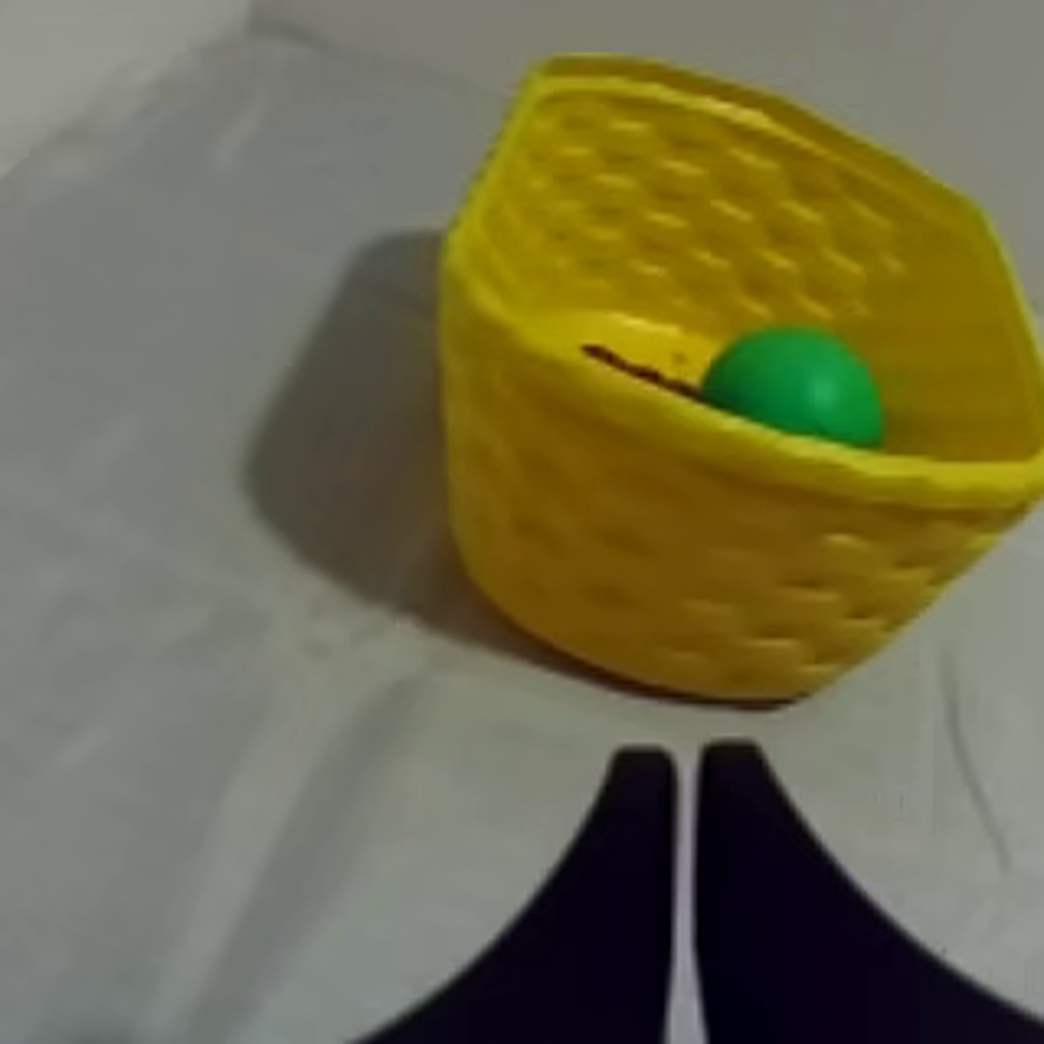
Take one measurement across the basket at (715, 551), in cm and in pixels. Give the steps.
True span ≈ 16.2 cm
Edge pixels: (447, 260), (992, 538)
Apparent span = √((992 - 447)² + (538 - 260)²) = 612 px
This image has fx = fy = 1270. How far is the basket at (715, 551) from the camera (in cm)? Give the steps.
Distance = focal length × true span / apparent span = 1270 × 16.2 / 612 = 33.6 cm
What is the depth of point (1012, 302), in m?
0.42
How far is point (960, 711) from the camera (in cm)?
41.1
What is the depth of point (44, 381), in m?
0.42
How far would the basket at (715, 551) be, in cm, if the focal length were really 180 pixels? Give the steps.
Distance = focal length × true span / apparent span = 180 × 16.2 / 612 = 4.8 cm
